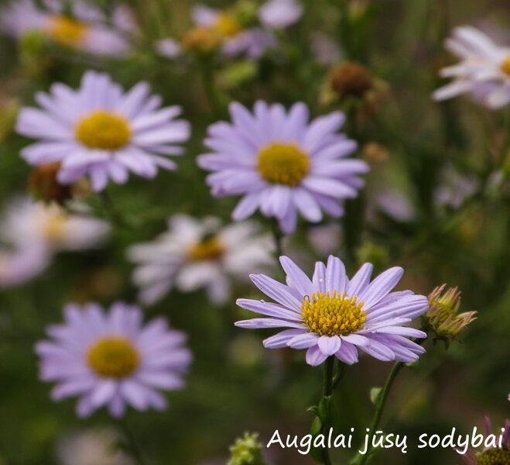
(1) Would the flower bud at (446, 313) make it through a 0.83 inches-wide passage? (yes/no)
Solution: yes
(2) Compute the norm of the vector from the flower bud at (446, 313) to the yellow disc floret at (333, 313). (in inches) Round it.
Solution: 1 inch
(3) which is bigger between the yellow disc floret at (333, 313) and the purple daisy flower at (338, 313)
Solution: the purple daisy flower
